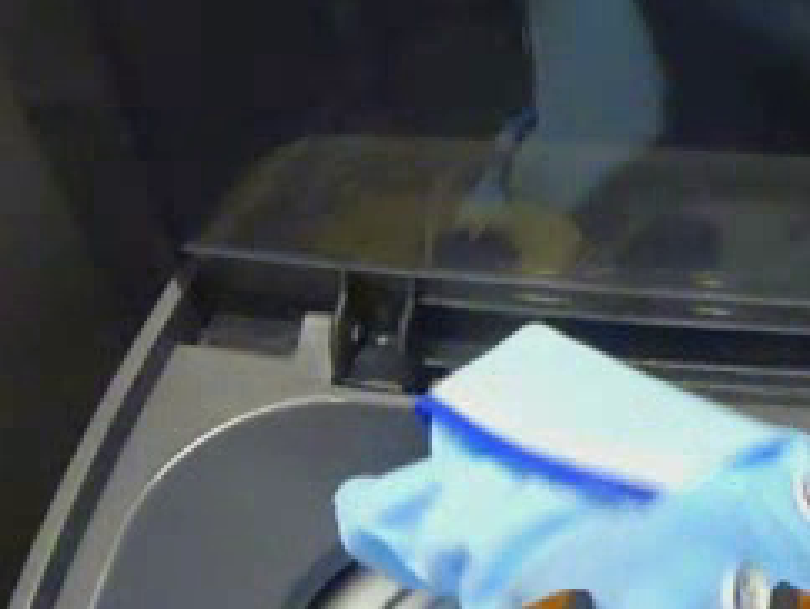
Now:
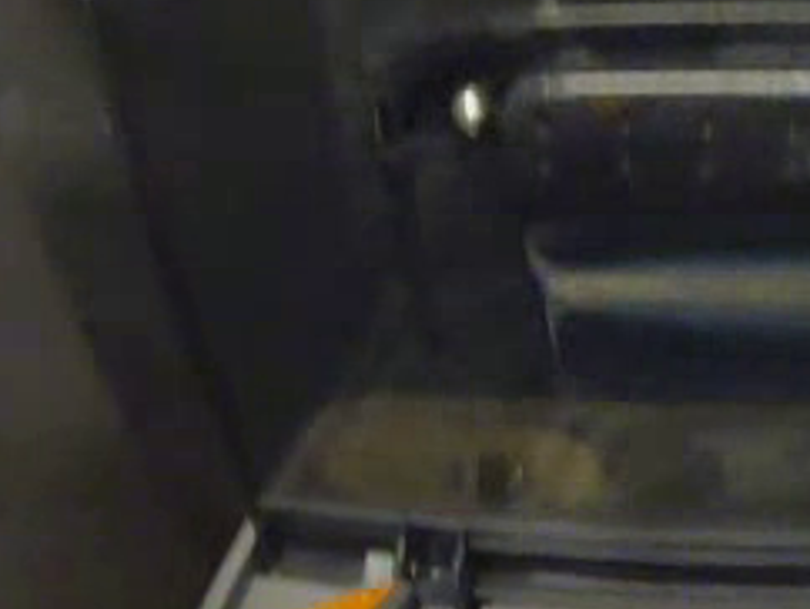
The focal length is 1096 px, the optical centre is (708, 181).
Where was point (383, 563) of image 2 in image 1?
[321, 326]
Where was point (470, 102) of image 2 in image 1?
out of view
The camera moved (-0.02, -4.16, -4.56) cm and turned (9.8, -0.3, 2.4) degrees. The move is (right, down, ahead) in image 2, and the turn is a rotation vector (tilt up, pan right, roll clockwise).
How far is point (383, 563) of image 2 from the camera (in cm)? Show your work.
In image 1: (321, 326)
Lens distortion: too large to triangulate
Depth: about 34.8 cm
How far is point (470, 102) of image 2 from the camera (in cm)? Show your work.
In image 1: out of view, so can't triangulate
Depth: about 26.1 cm
